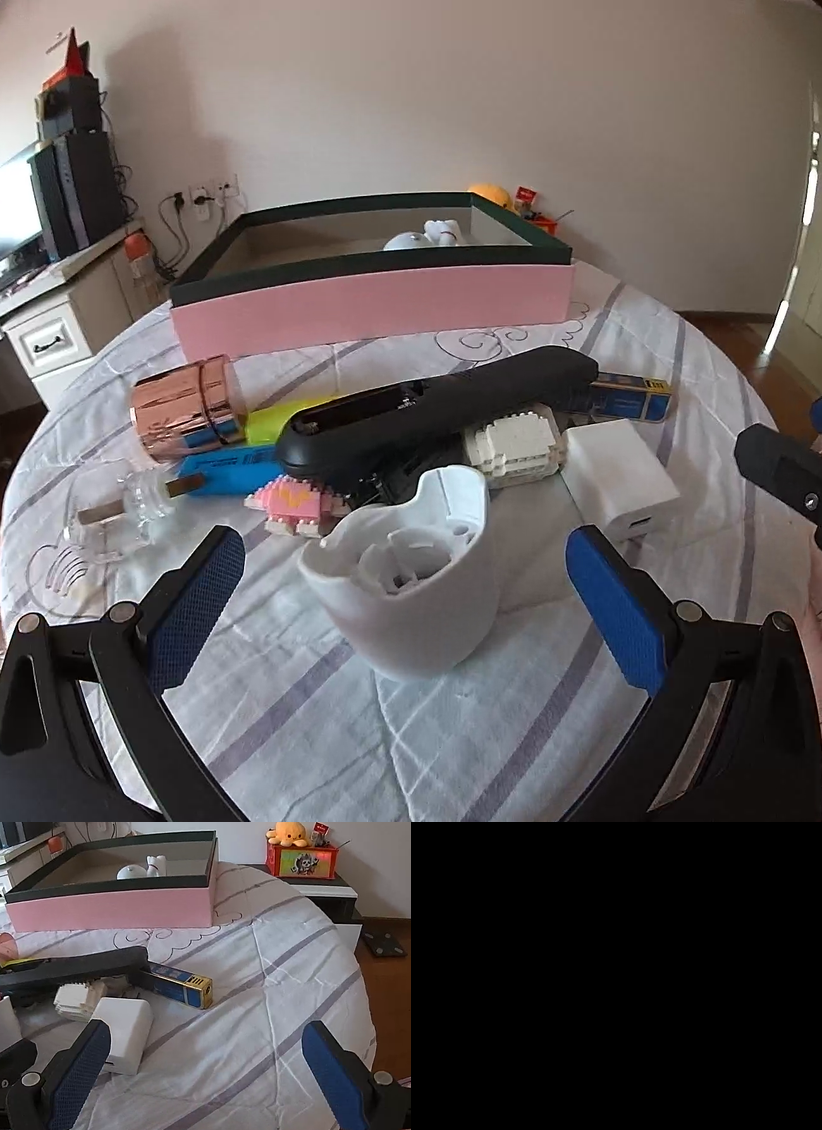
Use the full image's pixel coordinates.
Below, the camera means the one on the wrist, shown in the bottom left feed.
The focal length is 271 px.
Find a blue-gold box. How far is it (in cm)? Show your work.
Position in the image: (181, 983)
Edges: (168, 998), (177, 968)
Size in pixels = √((177 - 168)² + (998 - 968)²) = 31 px
Physical size ≈ 2.4 cm
Distance = focal length × physical size / size in pixels = 271 × 2.4 / 31 = 21.0 cm
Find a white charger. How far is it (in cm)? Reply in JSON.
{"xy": [125, 1033], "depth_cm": 16.1}
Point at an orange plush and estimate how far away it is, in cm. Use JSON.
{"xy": [290, 832], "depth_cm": 108.1}
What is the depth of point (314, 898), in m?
1.08
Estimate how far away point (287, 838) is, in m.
1.09
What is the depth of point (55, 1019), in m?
0.19
